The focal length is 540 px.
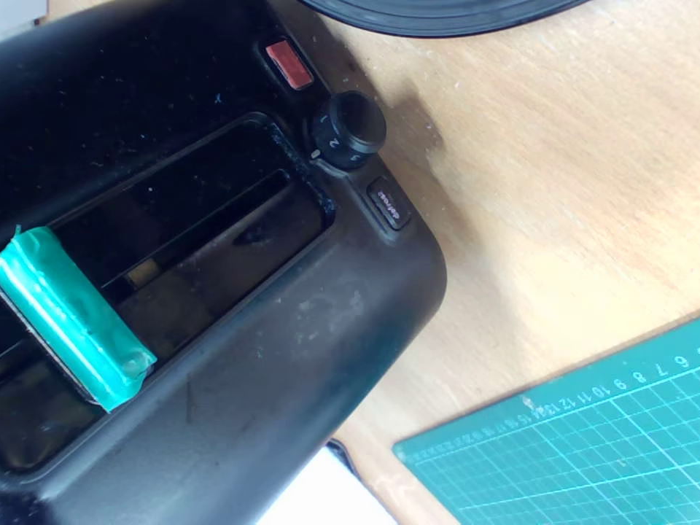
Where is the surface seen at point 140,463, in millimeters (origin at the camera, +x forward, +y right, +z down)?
(168, -66, 63)

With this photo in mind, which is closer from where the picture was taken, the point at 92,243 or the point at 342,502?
the point at 92,243

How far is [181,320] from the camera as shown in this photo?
0.189 metres

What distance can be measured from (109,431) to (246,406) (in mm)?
47

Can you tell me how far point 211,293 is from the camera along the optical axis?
0.654 feet

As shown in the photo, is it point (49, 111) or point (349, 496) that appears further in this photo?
point (349, 496)

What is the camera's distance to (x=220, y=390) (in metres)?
0.190

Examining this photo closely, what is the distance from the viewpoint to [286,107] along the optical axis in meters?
0.251

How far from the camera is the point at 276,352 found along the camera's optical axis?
208 mm

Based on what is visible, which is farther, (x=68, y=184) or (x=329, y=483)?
(x=329, y=483)

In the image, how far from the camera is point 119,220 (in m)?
0.191

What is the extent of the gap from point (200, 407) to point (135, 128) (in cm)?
10.7

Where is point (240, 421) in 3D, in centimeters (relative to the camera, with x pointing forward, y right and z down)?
(19.2, -3.9, 5.7)

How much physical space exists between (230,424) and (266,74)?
0.156m

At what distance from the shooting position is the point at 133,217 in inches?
7.65

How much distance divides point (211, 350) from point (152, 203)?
59 millimetres

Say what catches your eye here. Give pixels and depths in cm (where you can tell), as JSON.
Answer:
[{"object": "dial", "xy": [348, 130], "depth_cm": 24.2}, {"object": "teal lever knob", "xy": [71, 318]}, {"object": "red button", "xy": [288, 63]}]

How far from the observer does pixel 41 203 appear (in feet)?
0.583
